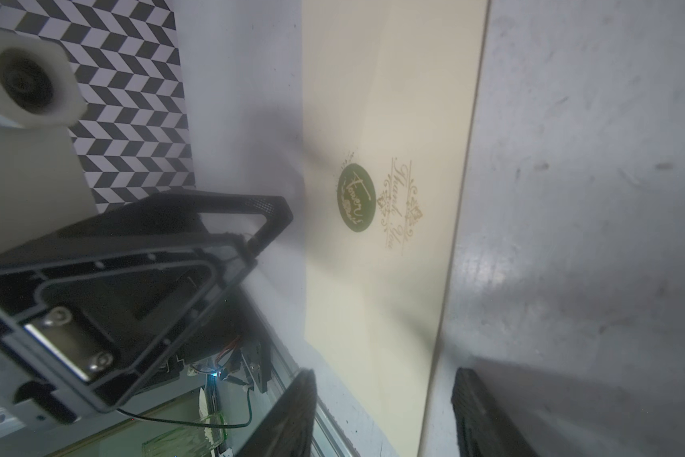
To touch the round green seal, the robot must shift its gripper 0.8 centimeters left, 4.6 centimeters up and 5.8 centimeters forward.
